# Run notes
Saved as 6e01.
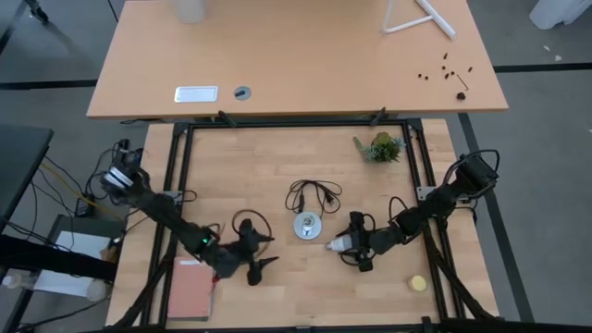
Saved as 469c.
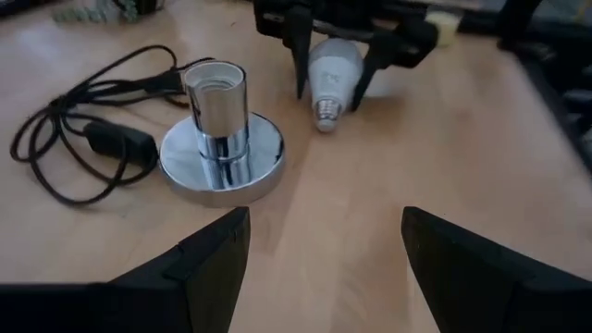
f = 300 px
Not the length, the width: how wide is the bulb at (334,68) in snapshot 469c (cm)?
5
